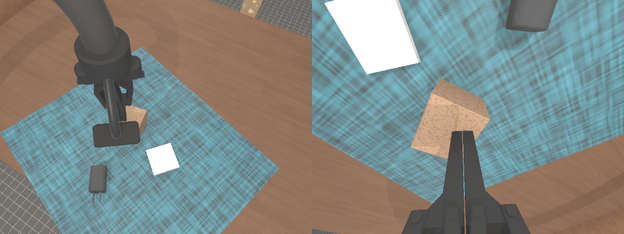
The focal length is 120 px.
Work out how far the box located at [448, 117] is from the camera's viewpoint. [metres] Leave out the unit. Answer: 0.11
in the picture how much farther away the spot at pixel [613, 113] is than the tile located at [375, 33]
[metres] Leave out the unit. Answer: 0.06
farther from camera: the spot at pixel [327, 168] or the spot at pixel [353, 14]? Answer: spot at pixel [327, 168]
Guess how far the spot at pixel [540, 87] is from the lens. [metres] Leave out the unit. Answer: 0.14
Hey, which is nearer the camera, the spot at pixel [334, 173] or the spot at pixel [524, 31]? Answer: spot at pixel [524, 31]
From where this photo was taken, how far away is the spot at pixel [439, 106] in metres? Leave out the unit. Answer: 0.10
